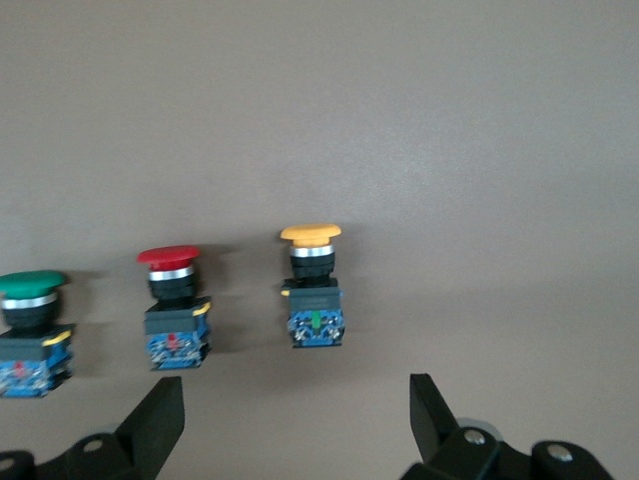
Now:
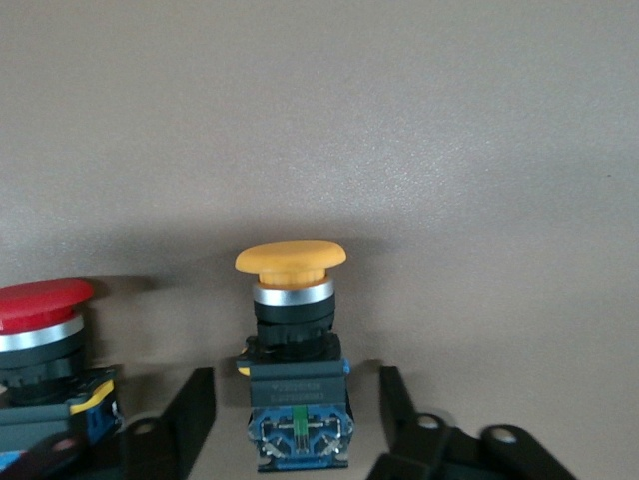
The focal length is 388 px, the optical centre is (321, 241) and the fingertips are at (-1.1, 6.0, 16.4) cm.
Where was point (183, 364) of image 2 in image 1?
[247, 295]
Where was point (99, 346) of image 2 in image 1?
[199, 285]
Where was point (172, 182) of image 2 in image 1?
[240, 190]
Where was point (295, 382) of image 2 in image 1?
[313, 298]
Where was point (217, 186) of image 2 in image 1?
[267, 192]
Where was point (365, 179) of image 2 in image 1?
[356, 188]
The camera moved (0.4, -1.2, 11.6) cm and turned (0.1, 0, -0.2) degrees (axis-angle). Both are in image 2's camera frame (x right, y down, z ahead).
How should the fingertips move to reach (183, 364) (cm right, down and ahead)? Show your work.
Same point in image 1: (247, 295)
Lens distortion: small
Without the rotation = (247, 295) rotated by (-0.1, 0, 0.2) degrees = (247, 295)
Shift in y = 295 - 364 = -69 px
Pixels from centre = 295 - 241 = 54 px
Depth = (focal length * move down - pixels from centre * move ahead) / shift = (388 * (-1.2) - 54 * 11.6) / (-69) = (-465.6 - 626.4) / (-69) = -1092 / (-69) = 15.8 cm
Right of the camera = (x - centre x) * depth / focal length = (183 - 321) * 15.8 / 388 = -5.6 cm
Down from the camera = (y - centre y) * depth / focal length = (364 - 241) * 15.8 / 388 = 5.0 cm
From the fingertips = (right, down, depth) - fingertips = (-5.6, 5.0, 15.8) - (-1.1, 6.0, 16.4) = (-4.5, -1.0, -0.6) cm
Between the fingers? maybe
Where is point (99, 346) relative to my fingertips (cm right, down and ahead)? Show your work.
Same point in image 1: (199, 285)
Lens distortion: small
Without the rotation = (199, 285) rotated by (-0.1, 0, 0.2) degrees = (199, 285)
Shift in x = 199 - 99 = 100 px
Pixels from centre = 199 - 321 = -122 px
Depth = (focal length * move right - pixels from centre * move ahead) / shift = (388 * 0.4 - (-122) * 11.6) / 100 = (155.2 - (-1415.2)) / 100 = 1570.4 / 100 = 15.7 cm
Right of the camera ≈ -9.1 cm
Down from the camera ≈ 4.3 cm
From the fingertips = (right, down, depth) - fingertips = (-9.1, 4.3, 15.7) - (-1.1, 6.0, 16.4) = (-8.0, -1.7, -0.7) cm
Between the fingers? no
